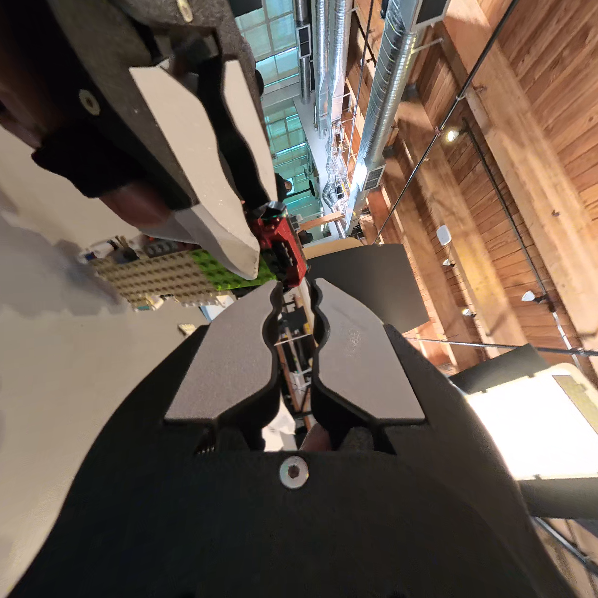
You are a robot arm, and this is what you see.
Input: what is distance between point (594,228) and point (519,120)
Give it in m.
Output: 1.14 m
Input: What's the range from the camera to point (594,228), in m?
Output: 2.12 m
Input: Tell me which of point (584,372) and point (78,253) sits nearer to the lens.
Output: point (78,253)
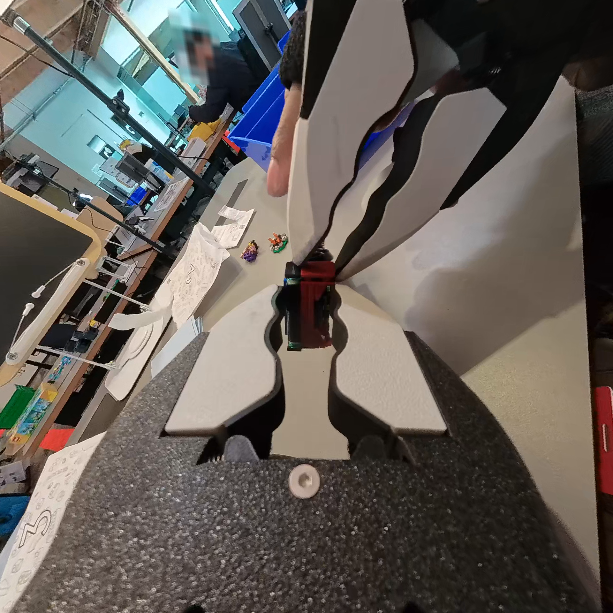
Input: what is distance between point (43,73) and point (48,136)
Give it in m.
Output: 1.11 m
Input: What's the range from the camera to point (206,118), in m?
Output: 1.88 m
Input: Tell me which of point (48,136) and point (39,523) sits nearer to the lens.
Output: point (39,523)
